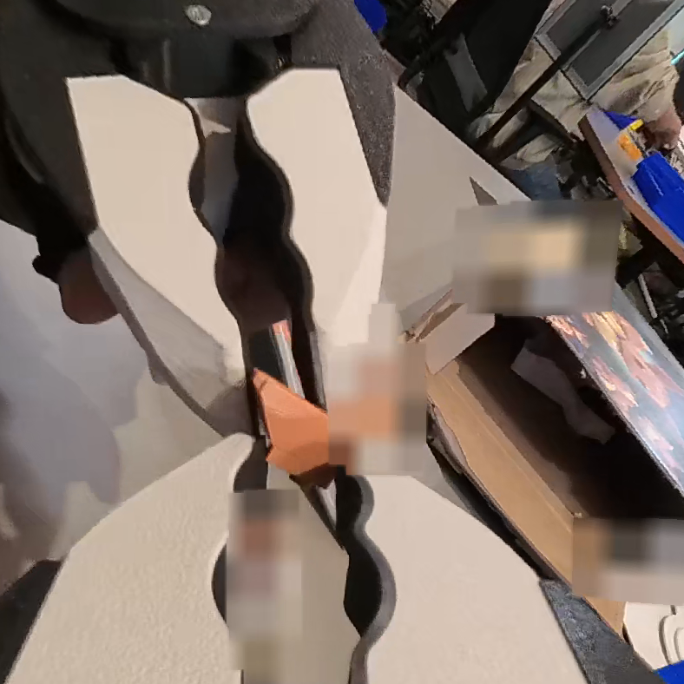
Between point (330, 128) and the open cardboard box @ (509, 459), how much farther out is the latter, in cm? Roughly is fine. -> 34 cm
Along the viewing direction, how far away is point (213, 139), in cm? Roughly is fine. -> 20 cm
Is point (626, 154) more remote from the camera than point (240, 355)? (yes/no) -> yes
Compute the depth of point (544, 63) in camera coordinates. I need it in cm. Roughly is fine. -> 230 cm
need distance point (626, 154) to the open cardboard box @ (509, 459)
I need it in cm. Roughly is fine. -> 256 cm
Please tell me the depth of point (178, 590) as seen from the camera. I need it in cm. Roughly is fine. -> 8 cm
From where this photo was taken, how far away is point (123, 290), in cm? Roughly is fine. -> 15 cm
